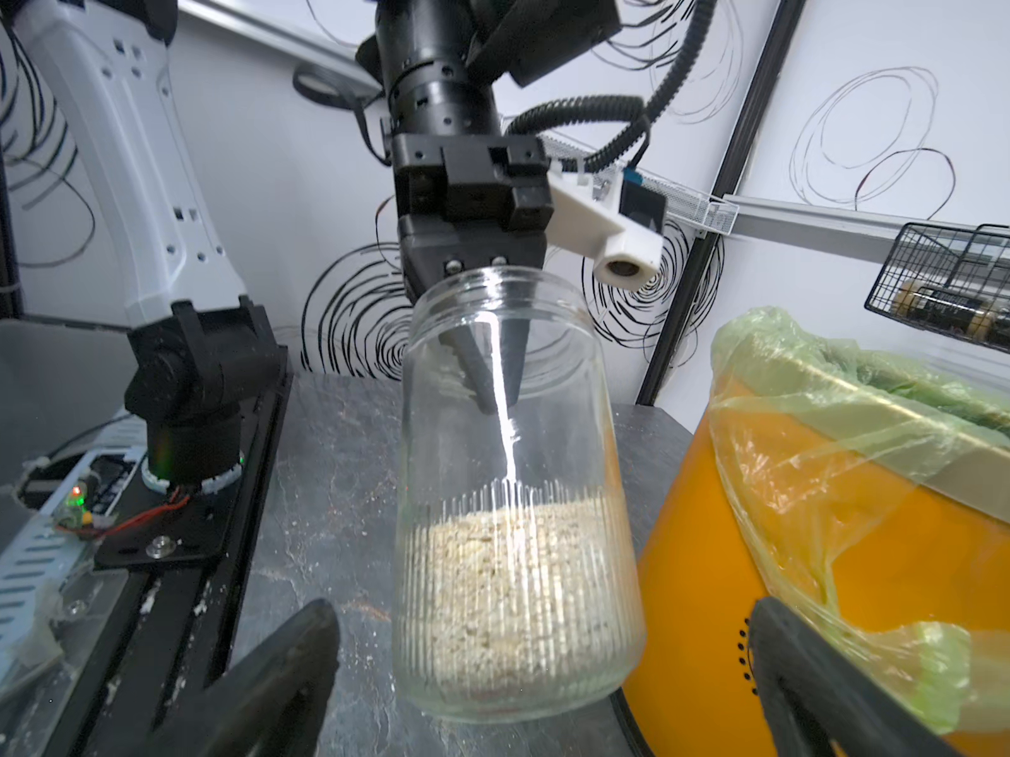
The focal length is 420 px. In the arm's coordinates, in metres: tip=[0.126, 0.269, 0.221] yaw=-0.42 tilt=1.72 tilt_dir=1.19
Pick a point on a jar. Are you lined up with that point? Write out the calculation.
Jar: pixel (517, 603)
Where the gripper would land if lowered straight down: (527, 683)
Gap right in the picture ≈ -0.005 m
Gap up in the picture ≈ 0.012 m
Picture right, in the arm's axes = (cos(yaw), sin(yaw)) = (cos(-0.42), sin(-0.42)) = (0.913, -0.408)
Picture up, in the arm's axes = (-sin(yaw), cos(yaw)) = (0.408, 0.913)
Move = gap right × picture right + gap up × picture up = -0.005 × (0.913, -0.408) + 0.012 × (0.408, 0.913) = (0.000, 0.013) m
Goal = tip + move = (0.126, 0.269) + (0.000, 0.013) = (0.126, 0.282) m
Distance to move = √(0.000² + 0.013²) = 0.013 m
Lined up (within 0.02 m)? 0.013 < 0.02, so yes
